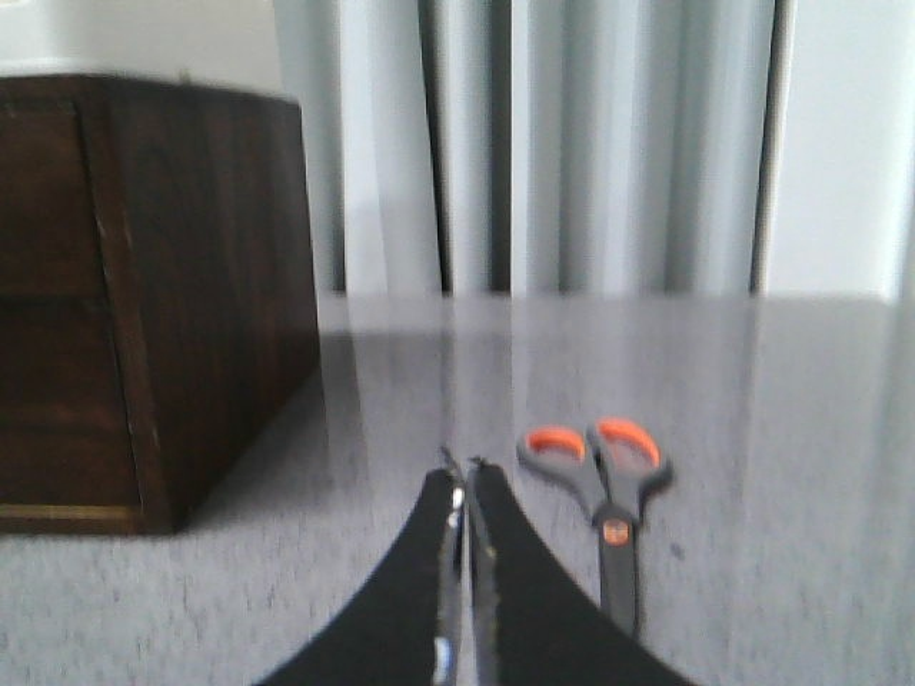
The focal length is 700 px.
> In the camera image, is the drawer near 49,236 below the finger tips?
no
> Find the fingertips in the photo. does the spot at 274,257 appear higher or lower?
higher
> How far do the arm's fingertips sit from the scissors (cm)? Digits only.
25.9
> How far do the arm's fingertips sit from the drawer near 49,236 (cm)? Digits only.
24.2
